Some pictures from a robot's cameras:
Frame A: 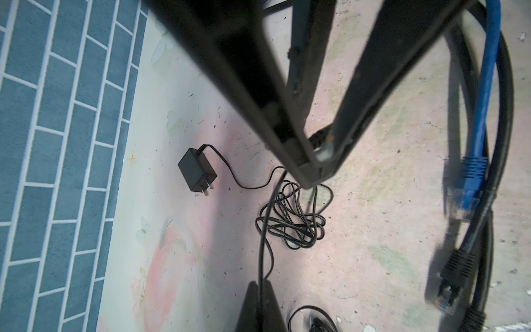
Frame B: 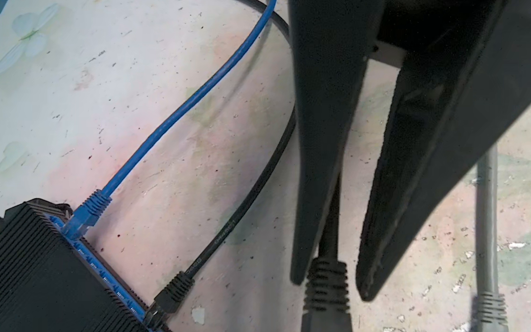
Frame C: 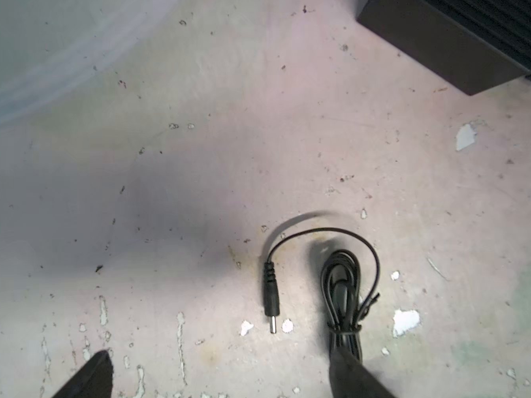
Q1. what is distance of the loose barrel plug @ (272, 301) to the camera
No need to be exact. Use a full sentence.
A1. Seen from the camera, the loose barrel plug @ (272, 301) lies at a depth of 0.15 metres.

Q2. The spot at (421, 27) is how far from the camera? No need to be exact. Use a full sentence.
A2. In camera coordinates, the spot at (421, 27) has a depth of 0.13 metres.

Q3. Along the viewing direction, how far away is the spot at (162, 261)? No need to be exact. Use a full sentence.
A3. Looking through the camera, the spot at (162, 261) is about 0.14 metres away.

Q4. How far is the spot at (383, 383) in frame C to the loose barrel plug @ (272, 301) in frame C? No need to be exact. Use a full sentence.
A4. The vector from the spot at (383, 383) in frame C to the loose barrel plug @ (272, 301) in frame C has a length of 0.08 metres.

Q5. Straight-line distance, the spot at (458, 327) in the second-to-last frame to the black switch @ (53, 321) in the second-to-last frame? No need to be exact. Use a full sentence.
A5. The black switch @ (53, 321) in the second-to-last frame lies at a distance from the spot at (458, 327) in the second-to-last frame of about 0.24 metres.

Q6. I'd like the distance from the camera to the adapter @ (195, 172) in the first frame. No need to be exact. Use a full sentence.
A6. From the lens, the adapter @ (195, 172) in the first frame is about 0.25 metres away.

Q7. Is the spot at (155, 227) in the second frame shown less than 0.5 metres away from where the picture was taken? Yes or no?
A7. Yes

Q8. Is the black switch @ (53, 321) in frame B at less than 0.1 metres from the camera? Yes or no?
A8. No

